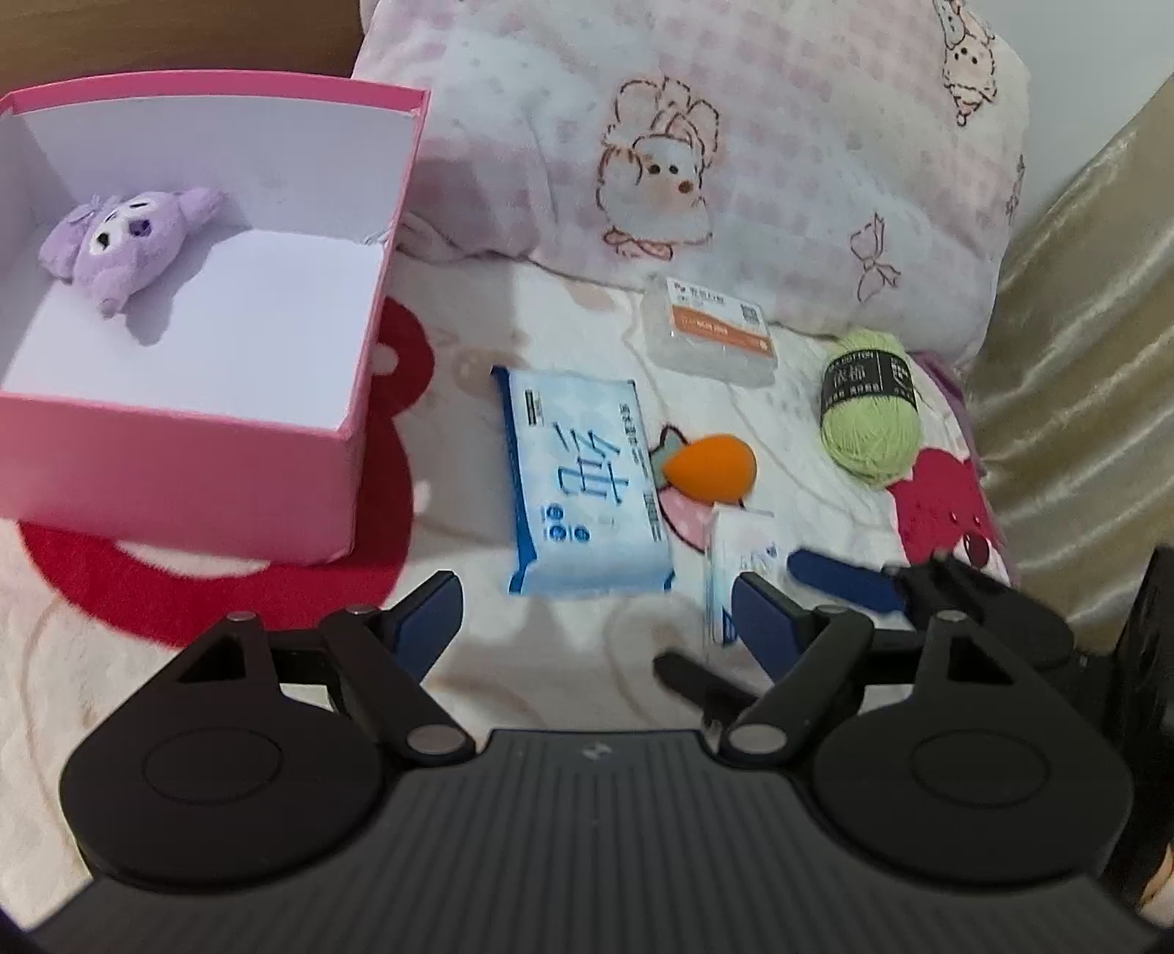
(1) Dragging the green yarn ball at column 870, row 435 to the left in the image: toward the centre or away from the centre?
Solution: toward the centre
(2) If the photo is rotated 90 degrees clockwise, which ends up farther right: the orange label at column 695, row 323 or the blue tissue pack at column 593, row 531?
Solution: the orange label
